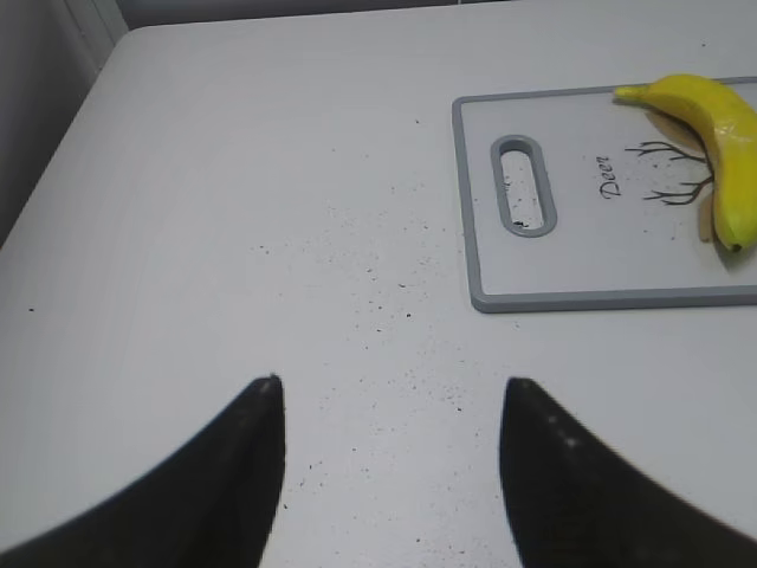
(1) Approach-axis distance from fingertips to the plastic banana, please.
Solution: Approx. 35.5 cm
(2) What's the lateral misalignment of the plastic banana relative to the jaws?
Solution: 24.1 cm right
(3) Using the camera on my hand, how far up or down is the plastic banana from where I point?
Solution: 3.1 cm up
